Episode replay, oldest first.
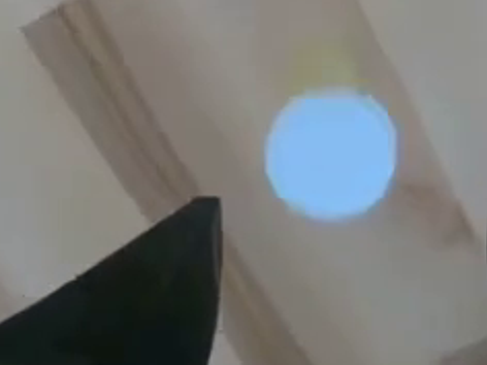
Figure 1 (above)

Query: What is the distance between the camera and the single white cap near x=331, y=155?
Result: 13.1 cm
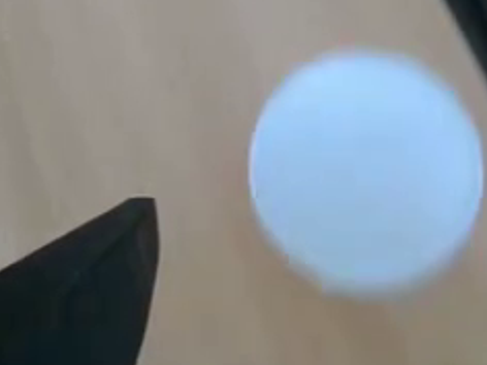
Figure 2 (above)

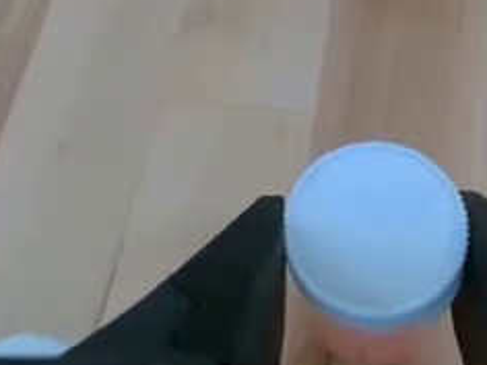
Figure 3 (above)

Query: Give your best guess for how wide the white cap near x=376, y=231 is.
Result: 2.5 cm
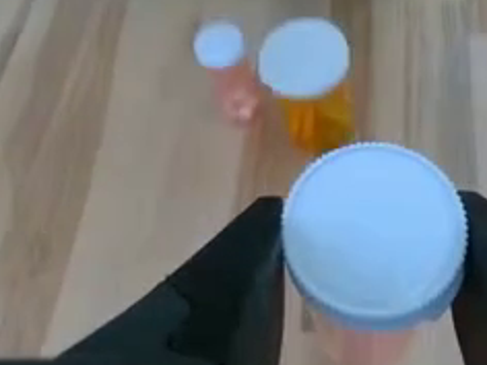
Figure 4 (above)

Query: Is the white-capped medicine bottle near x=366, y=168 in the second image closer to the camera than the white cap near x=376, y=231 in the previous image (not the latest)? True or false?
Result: false
